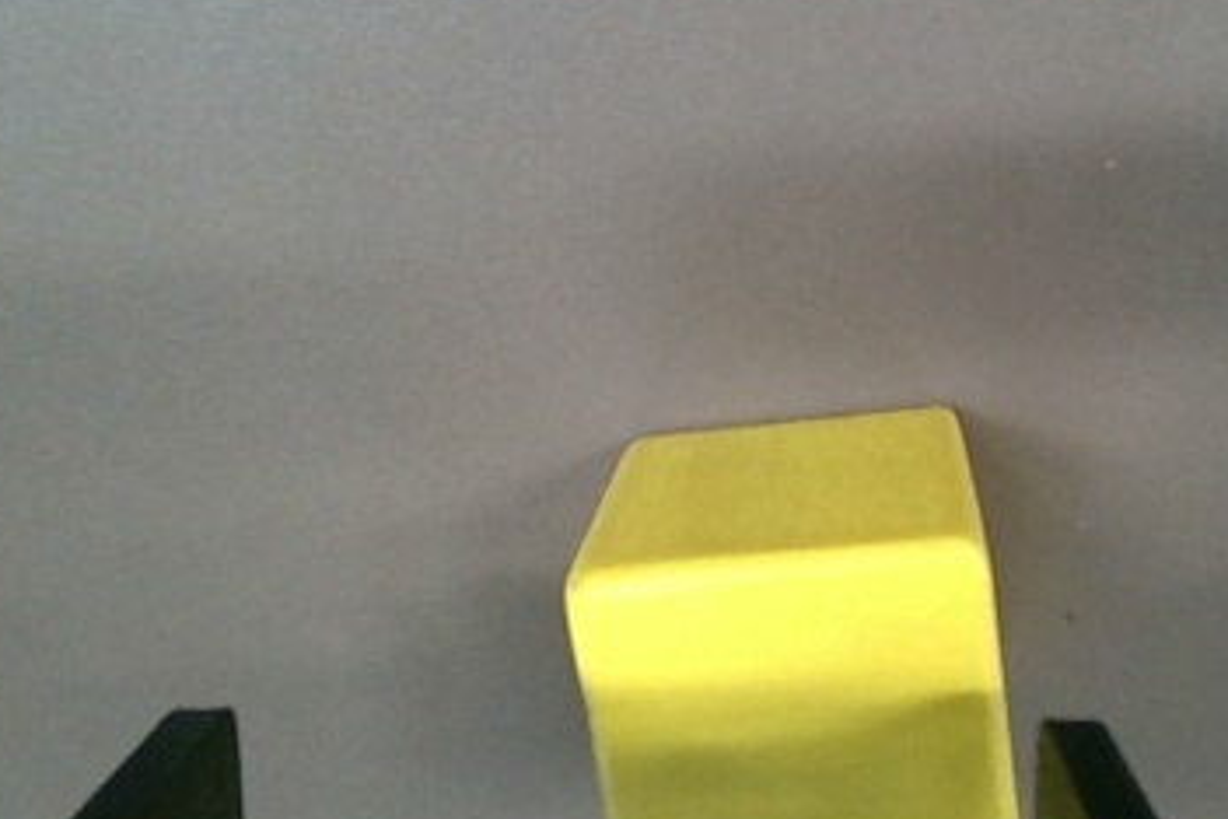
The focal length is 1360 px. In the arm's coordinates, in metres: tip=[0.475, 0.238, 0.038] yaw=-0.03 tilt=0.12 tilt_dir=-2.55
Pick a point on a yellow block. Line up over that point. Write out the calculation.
Yellow block: at (802, 680)
Going straight down, the gripper lands at: (650, 753)
Gap right in the image: about 0.020 m
Gap up in the image: about 0.016 m
Image right, in the arm's axes = (cos(yaw), sin(yaw)) = (cos(-0.03), sin(-0.03)) = (1.000, -0.030)
Image up, in the arm's axes = (-sin(yaw), cos(yaw)) = (0.030, 1.000)
Move = gap right * image right + gap up * image up = 0.020 * (1.000, -0.030) + 0.016 * (0.030, 1.000) = (0.020, 0.015) m
New position = tip + move = (0.475, 0.238) + (0.020, 0.015) = (0.495, 0.253) m
Distance to move = sqrt(0.020^2 + 0.015^2) = 0.025 m
Lined up already (within 0.02 m)? 0.025 >= 0.02, so no
